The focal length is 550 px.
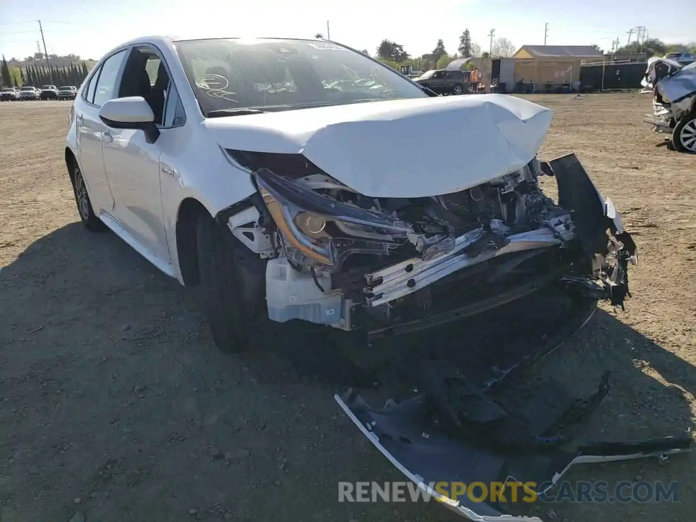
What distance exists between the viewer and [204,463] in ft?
8.02

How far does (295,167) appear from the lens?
2.49m

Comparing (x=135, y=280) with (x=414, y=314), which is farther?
(x=135, y=280)

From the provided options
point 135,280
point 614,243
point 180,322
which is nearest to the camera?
point 614,243

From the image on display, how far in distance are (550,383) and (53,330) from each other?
315 cm

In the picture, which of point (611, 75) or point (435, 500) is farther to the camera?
point (611, 75)

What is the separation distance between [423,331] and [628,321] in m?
1.84

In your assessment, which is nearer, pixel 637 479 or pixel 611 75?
pixel 637 479

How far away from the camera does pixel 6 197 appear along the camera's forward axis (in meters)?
7.66

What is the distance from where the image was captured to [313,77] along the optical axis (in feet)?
12.1

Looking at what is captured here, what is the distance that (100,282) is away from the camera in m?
4.44

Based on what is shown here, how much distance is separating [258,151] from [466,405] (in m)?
1.43

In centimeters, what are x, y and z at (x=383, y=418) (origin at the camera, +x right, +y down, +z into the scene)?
(15, 65, 228)

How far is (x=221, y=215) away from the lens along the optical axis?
260 cm

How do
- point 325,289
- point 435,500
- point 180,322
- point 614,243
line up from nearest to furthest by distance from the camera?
point 435,500 < point 325,289 < point 614,243 < point 180,322

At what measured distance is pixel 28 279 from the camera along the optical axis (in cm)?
455

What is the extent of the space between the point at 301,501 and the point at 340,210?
119 cm

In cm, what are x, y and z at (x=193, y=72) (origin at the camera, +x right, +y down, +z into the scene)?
(-92, -112, 327)

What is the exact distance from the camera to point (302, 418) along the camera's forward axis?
2709 mm

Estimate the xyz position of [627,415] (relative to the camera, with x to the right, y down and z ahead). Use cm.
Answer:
(135, 75, 265)

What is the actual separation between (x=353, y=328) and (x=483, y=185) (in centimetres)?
101

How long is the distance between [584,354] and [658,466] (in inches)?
36.7

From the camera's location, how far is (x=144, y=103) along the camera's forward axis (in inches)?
124
